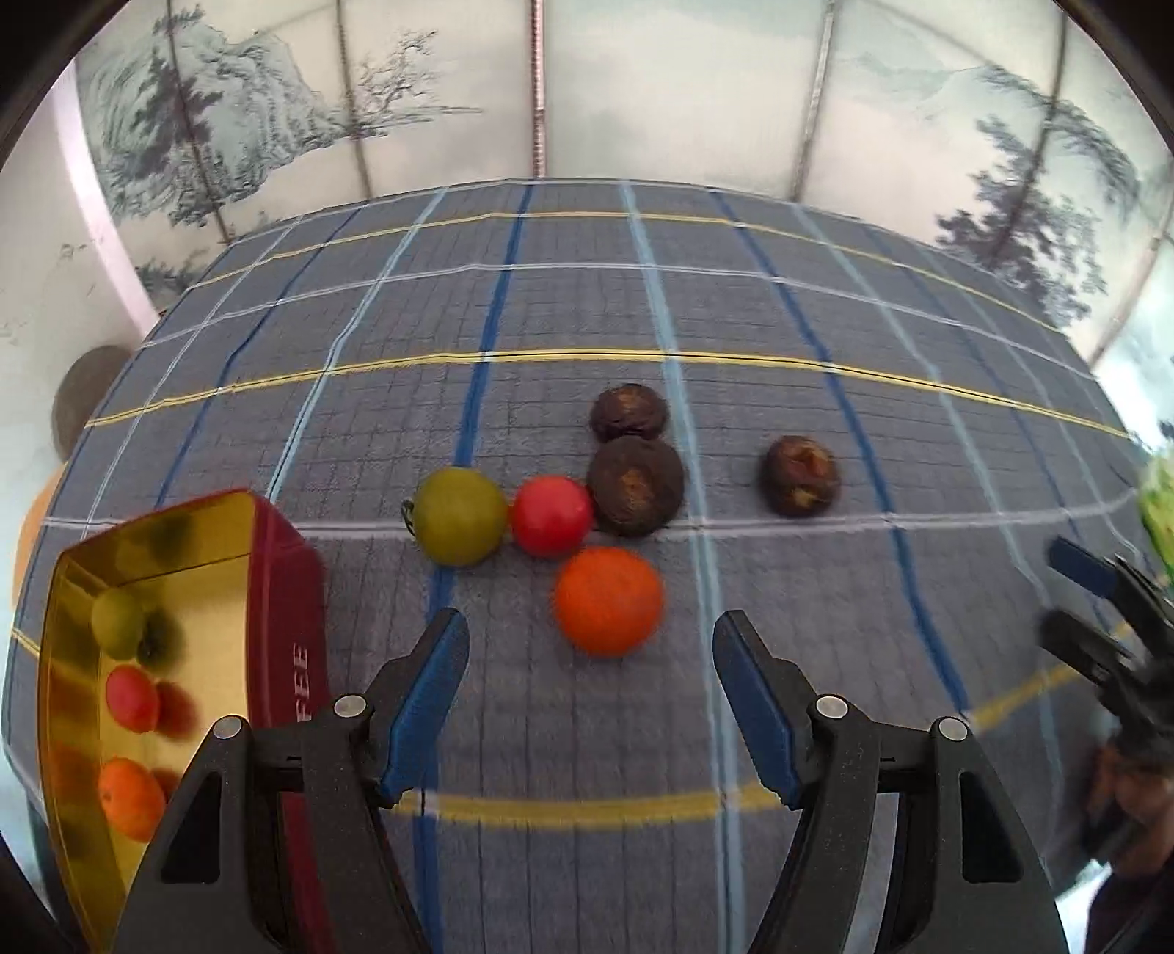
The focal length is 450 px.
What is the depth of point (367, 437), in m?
0.210
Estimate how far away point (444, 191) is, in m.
0.414
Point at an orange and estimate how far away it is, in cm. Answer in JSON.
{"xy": [608, 601], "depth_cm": 13.8}
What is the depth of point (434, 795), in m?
0.125
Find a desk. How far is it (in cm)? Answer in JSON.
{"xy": [734, 309], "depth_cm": 27.8}
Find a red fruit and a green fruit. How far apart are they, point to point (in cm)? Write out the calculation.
Red fruit: pixel (551, 515), depth ~ 15.9 cm
Green fruit: pixel (459, 525), depth ~ 15.3 cm
Difference across the image ~ 3.2 cm
Depth difference = 15.9 - 15.3 = 0.6 cm
Distance = sqrt(difference across the image**2 + depth difference**2) = sqrt(3.2**2 + 0.6**2) = 3.3 cm
